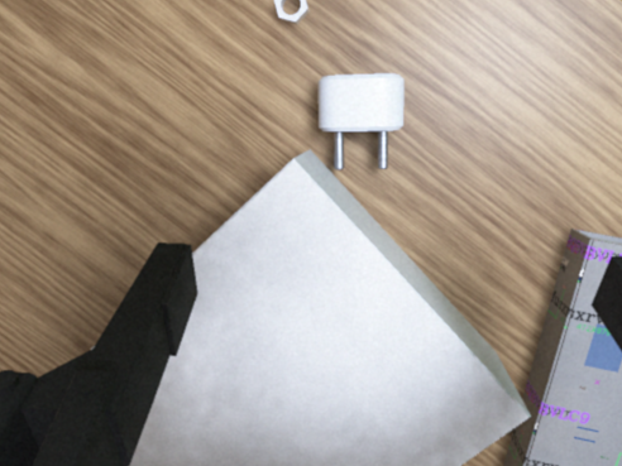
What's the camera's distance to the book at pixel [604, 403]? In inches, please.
8.6 inches
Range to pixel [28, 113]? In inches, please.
9.4 inches
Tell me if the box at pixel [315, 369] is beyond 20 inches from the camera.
no
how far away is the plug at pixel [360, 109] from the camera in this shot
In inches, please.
7.7 inches
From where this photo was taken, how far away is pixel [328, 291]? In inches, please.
7.3 inches
